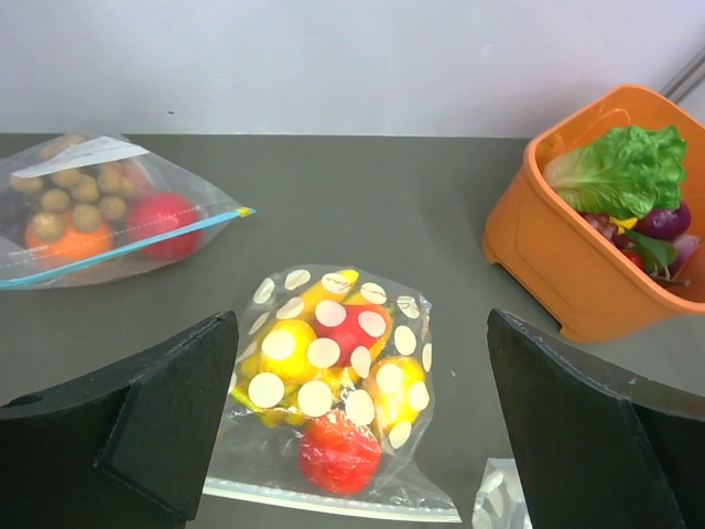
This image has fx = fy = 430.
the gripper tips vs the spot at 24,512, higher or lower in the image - higher
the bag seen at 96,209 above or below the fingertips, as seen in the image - above
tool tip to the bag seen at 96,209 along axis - 0.23m
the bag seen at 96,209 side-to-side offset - left 0.26m
